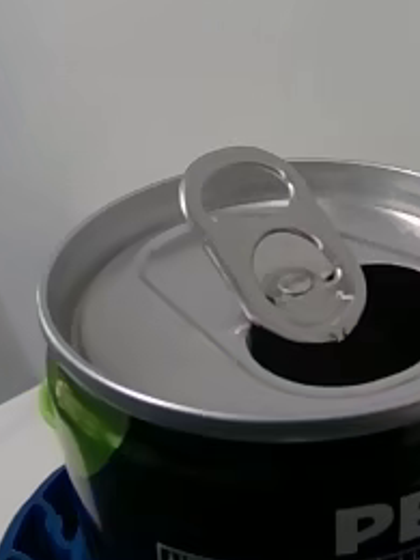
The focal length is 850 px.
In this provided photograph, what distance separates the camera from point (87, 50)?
2.739 ft

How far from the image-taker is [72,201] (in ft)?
3.42

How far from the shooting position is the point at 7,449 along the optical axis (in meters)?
0.93

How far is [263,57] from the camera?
0.60m

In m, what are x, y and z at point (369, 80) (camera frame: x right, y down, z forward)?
(0.100, -0.125, 0.517)

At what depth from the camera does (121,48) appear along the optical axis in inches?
30.44

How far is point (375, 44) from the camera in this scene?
49.7 cm

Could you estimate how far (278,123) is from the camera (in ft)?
2.03

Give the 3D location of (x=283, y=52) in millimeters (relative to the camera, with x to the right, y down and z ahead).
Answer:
(51, -159, 576)

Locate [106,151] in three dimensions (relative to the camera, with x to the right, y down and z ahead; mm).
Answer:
(-108, -136, 897)

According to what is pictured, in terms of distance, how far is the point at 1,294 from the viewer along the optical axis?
1.50 meters

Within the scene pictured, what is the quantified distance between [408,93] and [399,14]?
0.05 metres

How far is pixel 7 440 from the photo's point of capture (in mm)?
942
